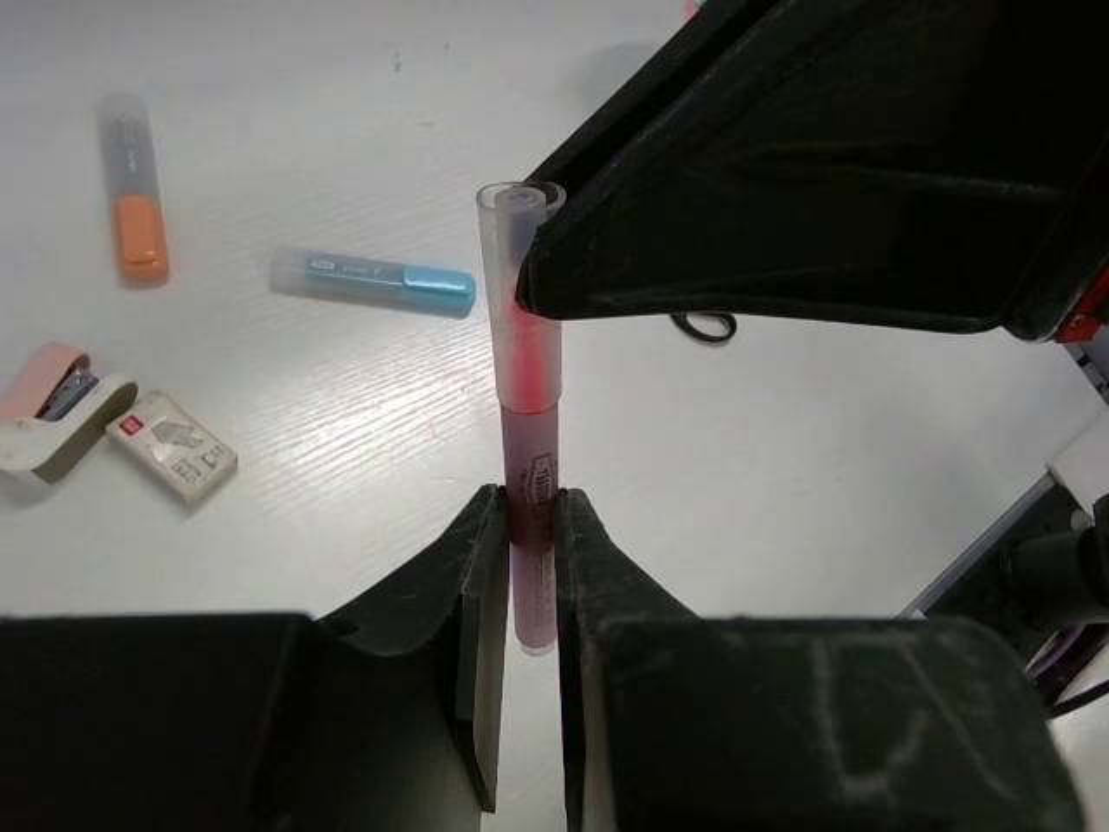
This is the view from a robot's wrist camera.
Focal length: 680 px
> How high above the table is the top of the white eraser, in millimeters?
15
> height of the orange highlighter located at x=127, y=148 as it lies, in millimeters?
17
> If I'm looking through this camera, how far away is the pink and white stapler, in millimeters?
311
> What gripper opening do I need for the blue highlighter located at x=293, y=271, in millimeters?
25
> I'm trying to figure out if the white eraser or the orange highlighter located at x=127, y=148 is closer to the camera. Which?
white eraser
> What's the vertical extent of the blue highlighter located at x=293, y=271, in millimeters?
16
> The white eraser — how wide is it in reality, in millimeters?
30
